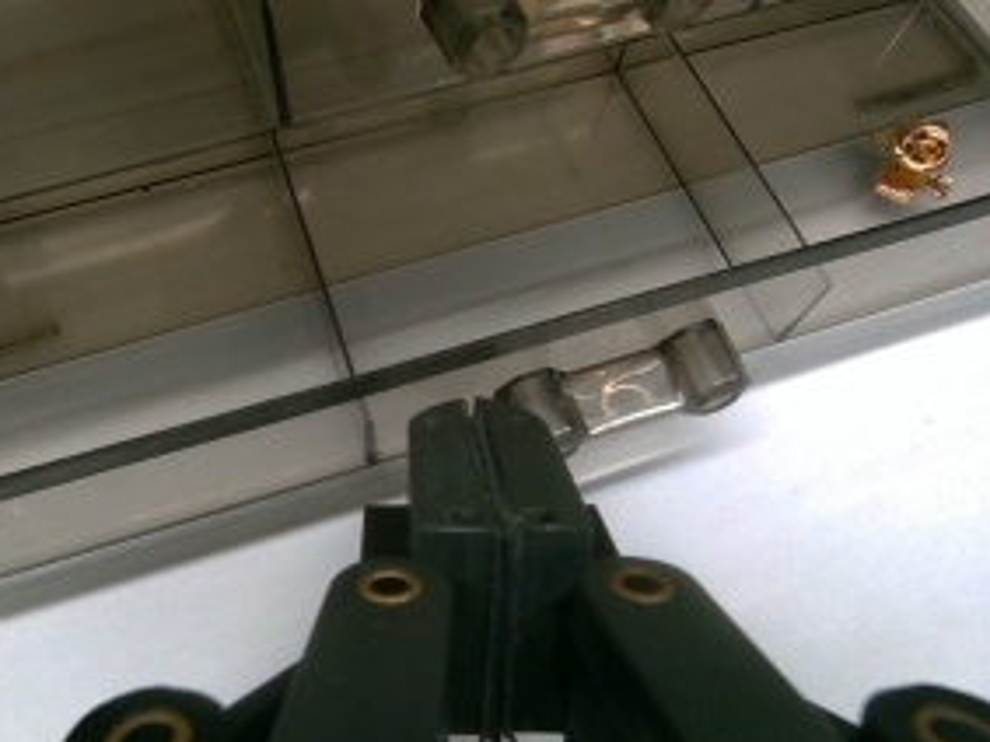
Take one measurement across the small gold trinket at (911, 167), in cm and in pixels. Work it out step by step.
Actual span ≈ 1.4 cm
Edge pixels: (911, 124), (911, 197)
Span in pixels = 197 − 124 = 73 px
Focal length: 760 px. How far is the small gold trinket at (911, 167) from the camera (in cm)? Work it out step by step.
Distance = focal length × actual span ÷ span in pixels = 760 × 1.4 ÷ 73 = 14.6 cm
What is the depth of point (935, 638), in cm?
11.4
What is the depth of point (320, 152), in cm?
14.6
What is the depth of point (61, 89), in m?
0.086
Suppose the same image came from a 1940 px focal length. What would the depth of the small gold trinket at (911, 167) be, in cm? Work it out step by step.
Distance = focal length × actual span ÷ span in pixels = 1940 × 1.4 ÷ 73 = 37.2 cm
